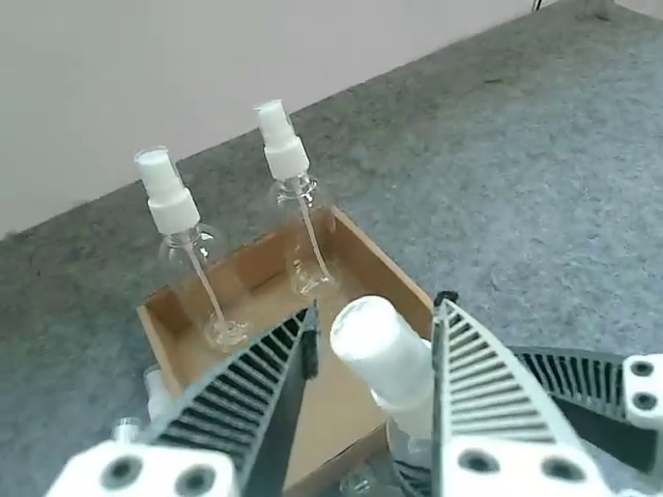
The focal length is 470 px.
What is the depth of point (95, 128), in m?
0.415
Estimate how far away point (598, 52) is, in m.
0.530
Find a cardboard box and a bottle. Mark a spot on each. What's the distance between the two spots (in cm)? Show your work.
Cardboard box: pixel (342, 421), depth ~ 28.1 cm
Bottle: pixel (192, 245), depth ~ 26.2 cm
Gap in the image plane ~ 13.5 cm
Depth gap = 28.1 - 26.2 = 1.9 cm
Straight-line distance = sqrt(gap in the image plane**2 + depth gap**2) = sqrt(13.5**2 + 1.9**2) = 13.6 cm
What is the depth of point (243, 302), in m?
0.310
